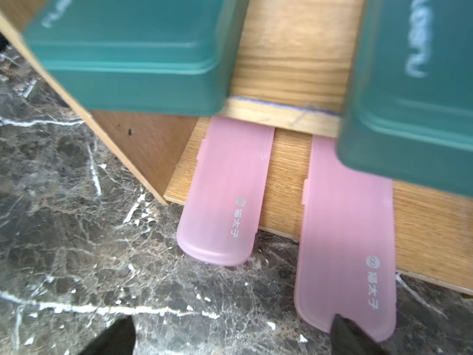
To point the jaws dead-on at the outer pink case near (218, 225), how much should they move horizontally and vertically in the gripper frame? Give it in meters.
left by 0.012 m and down by 0.026 m
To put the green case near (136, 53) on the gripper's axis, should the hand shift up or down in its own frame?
up
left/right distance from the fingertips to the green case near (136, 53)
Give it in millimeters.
left by 31 mm
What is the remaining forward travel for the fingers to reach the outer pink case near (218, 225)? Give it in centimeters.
approximately 11.4 cm
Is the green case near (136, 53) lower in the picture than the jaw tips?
no
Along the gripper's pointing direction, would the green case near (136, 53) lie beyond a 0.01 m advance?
yes
